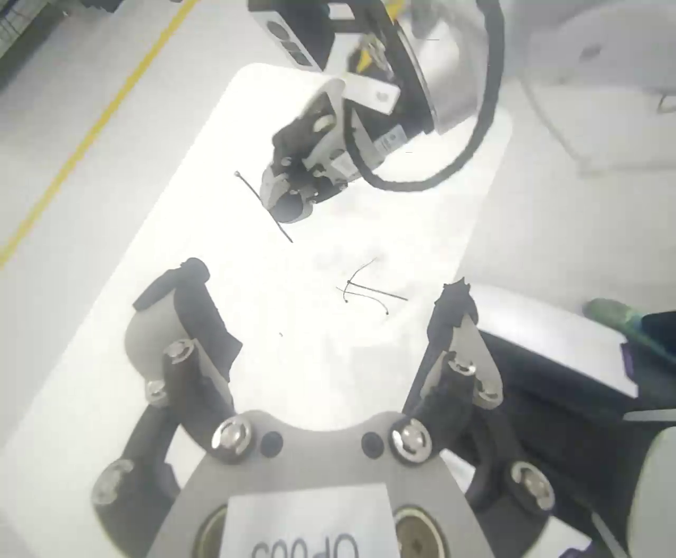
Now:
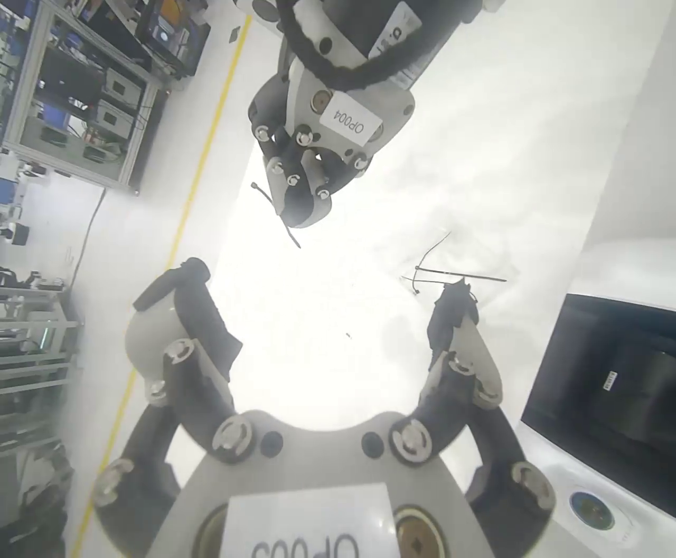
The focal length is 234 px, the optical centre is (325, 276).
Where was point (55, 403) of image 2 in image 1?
out of view
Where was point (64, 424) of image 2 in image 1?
out of view
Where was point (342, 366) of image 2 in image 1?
[272, 364]
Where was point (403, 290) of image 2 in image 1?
[336, 300]
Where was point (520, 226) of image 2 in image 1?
[420, 263]
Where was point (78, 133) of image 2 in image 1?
out of view
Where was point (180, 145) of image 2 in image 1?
[72, 85]
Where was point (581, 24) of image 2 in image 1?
[465, 141]
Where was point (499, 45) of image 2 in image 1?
[421, 133]
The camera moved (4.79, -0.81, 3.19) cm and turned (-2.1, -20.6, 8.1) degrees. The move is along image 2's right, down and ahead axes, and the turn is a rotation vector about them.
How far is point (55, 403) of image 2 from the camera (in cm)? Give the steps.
In image 1: out of view, so can't triangulate
Depth ≈ 295.5 cm
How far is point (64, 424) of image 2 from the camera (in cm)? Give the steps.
In image 1: out of view, so can't triangulate
Depth ≈ 272.6 cm
